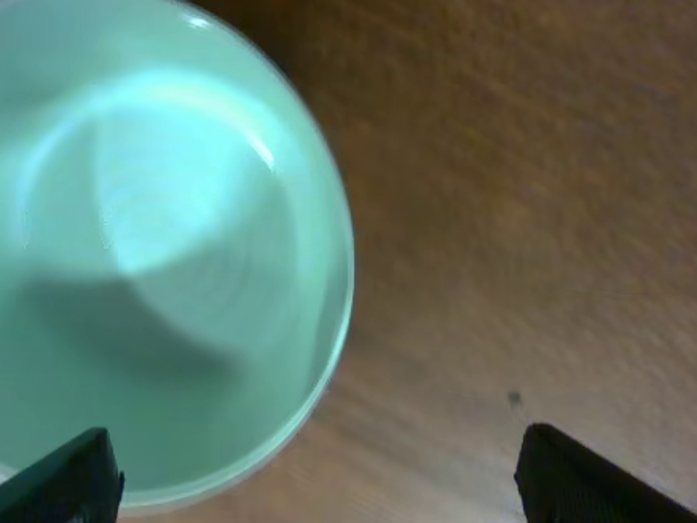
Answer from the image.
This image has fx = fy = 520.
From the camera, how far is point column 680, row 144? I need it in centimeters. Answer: 16.1 cm
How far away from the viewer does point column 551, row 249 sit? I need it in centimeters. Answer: 16.5 cm
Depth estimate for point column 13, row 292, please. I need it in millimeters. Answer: 155 mm
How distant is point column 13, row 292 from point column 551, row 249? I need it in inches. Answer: 6.6 in
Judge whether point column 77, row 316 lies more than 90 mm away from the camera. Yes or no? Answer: yes
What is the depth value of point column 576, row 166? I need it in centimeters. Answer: 16.2 cm
